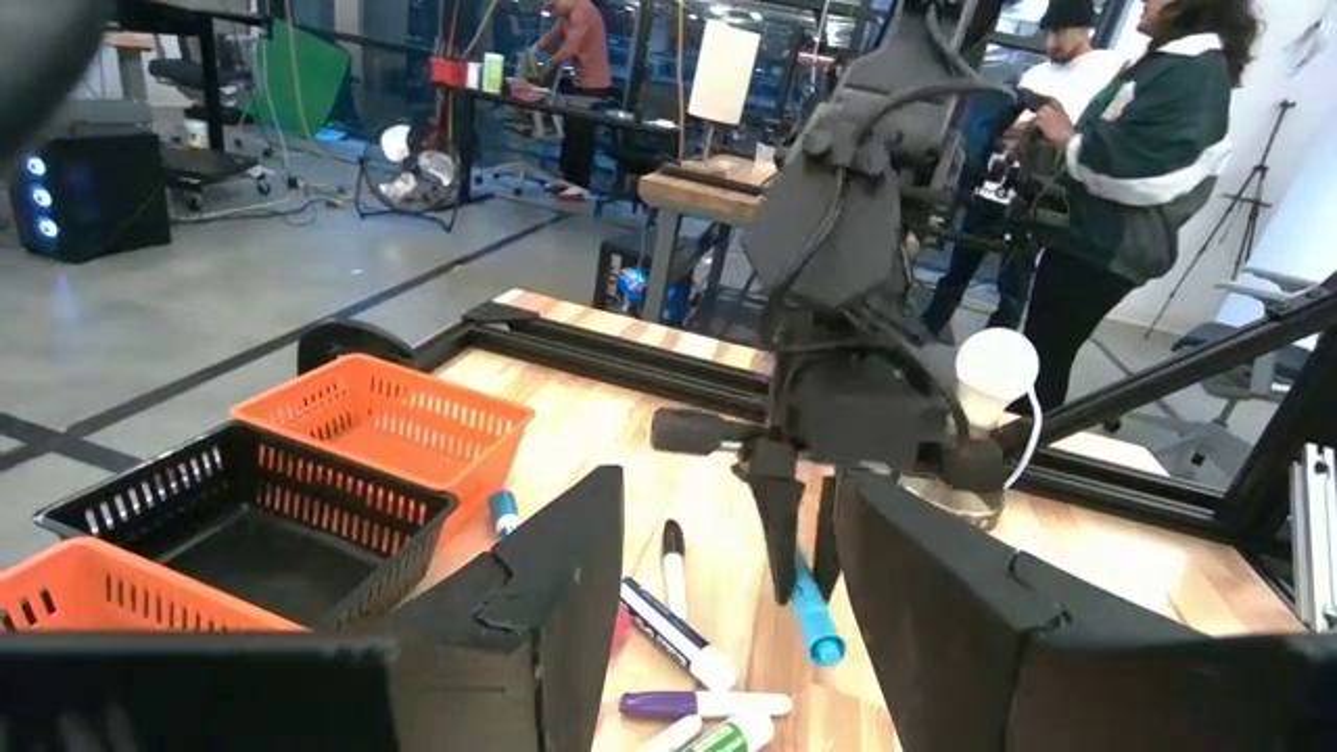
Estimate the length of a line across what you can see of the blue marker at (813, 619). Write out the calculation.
Actual span ≈ 4.6 cm
Opposite edges: (796, 582), (834, 666)
Apparent span = √((834 - 796)² + (666 - 582)²) = 92 px
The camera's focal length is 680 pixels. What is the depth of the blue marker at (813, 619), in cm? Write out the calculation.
Depth = focal length · actual span / apparent span = 680 · 4.6 / 92 = 34.0 cm
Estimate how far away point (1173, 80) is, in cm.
160.8
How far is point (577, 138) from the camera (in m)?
4.582
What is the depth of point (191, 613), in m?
0.282
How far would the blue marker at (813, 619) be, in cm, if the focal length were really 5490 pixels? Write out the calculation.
Depth = focal length · actual span / apparent span = 5490 · 4.6 / 92 = 274.5 cm
